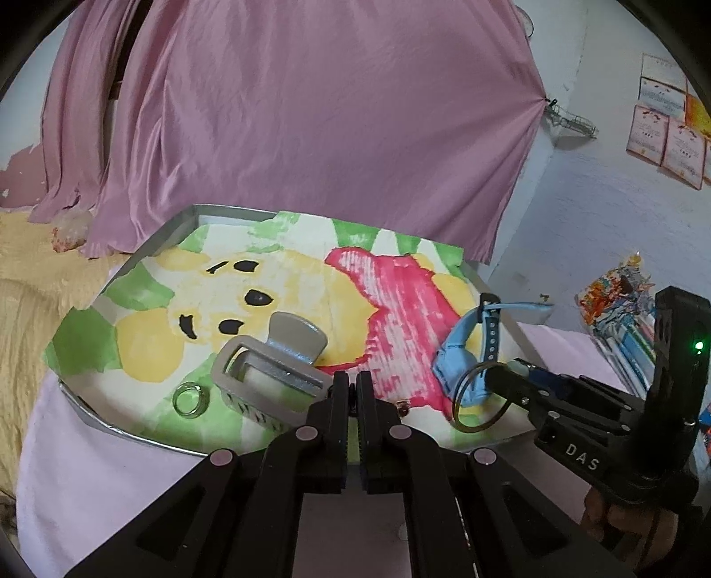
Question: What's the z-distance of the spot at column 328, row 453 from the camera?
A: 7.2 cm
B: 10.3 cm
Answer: A

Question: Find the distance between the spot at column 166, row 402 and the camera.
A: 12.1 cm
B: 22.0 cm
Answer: A

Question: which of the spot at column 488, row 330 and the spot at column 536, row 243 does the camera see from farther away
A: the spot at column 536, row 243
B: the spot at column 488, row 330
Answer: A

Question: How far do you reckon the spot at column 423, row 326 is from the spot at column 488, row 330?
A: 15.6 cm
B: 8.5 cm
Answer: B

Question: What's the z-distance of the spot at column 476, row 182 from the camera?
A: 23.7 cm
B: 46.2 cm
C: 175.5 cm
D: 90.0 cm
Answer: D

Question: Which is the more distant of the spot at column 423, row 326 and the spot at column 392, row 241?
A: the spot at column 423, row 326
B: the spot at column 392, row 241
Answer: B

